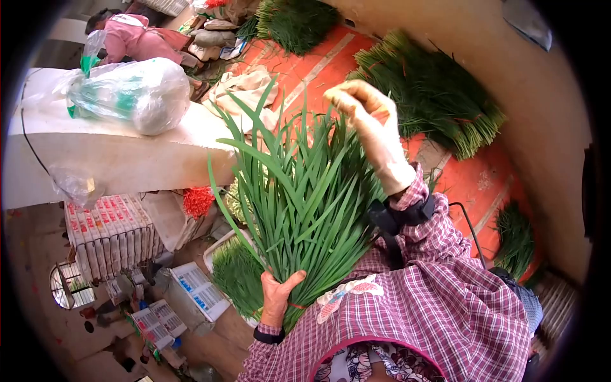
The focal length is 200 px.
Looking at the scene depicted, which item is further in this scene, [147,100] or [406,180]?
[147,100]

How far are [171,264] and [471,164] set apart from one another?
3.285 meters

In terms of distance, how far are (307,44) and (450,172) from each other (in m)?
1.364

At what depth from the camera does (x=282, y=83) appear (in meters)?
1.333

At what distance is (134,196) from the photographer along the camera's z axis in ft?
4.884

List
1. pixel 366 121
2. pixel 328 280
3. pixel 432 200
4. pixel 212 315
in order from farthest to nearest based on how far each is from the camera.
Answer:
pixel 212 315, pixel 328 280, pixel 432 200, pixel 366 121

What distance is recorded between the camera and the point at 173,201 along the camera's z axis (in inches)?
62.11

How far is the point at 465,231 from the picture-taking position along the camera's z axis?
1023mm

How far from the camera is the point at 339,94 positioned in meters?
0.200

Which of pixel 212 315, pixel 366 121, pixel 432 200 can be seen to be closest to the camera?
pixel 366 121

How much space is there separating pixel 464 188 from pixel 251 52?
203.8 cm

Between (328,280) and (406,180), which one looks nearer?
(406,180)

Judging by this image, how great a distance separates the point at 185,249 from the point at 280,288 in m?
1.927

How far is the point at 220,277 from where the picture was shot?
113.2 cm

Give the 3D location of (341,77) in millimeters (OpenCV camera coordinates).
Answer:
(308, -868, 1259)

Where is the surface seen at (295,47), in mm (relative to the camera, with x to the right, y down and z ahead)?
(-38, -1114, 1185)

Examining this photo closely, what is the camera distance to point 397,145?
0.210m

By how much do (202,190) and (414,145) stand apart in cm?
130.0

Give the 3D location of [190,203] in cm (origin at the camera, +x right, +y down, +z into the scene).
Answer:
(-56.2, 5.2, 89.2)

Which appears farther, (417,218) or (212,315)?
(212,315)

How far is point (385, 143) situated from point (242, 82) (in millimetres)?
1390

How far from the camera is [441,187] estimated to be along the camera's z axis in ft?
3.317

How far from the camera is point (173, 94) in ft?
1.650
